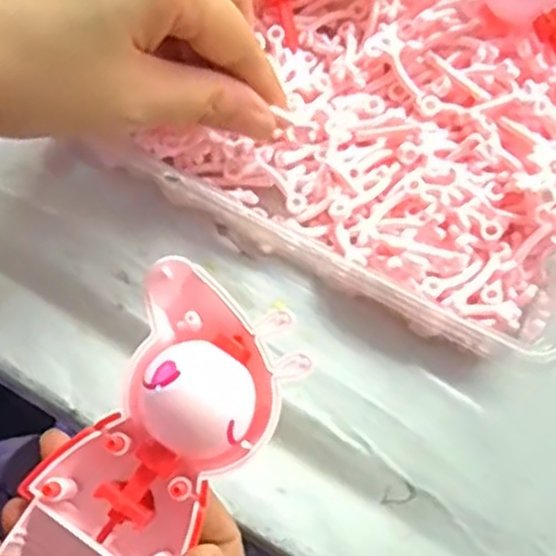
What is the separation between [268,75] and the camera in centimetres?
27.4

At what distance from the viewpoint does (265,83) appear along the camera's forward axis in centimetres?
27.6

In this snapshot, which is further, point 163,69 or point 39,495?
point 163,69

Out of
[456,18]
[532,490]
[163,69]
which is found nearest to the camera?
[163,69]

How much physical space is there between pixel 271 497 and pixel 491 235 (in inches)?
4.75

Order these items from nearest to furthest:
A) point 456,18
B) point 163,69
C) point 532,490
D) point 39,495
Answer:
point 39,495 → point 163,69 → point 532,490 → point 456,18

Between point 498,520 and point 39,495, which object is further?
point 498,520

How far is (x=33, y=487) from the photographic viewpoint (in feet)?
0.702

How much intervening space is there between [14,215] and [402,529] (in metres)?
0.185

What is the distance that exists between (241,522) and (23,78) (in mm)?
158

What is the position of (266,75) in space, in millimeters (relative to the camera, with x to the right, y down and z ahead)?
(-5, -70, 274)

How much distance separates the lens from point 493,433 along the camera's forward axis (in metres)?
0.277

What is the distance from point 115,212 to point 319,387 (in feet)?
0.343

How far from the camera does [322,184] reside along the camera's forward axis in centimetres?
29.7

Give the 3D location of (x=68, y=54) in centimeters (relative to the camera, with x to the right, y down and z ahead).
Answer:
(-6.0, -6.4, 21.9)

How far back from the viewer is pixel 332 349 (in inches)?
11.21

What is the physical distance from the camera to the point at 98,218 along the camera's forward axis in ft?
0.979

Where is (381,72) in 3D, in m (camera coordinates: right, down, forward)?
(0.040, -0.080, 0.314)

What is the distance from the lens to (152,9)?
0.226 m

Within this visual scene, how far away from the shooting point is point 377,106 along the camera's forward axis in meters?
0.306

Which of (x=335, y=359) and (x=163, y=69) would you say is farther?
(x=335, y=359)

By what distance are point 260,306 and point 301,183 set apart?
0.163 feet

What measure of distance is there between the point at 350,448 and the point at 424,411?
3.0 centimetres
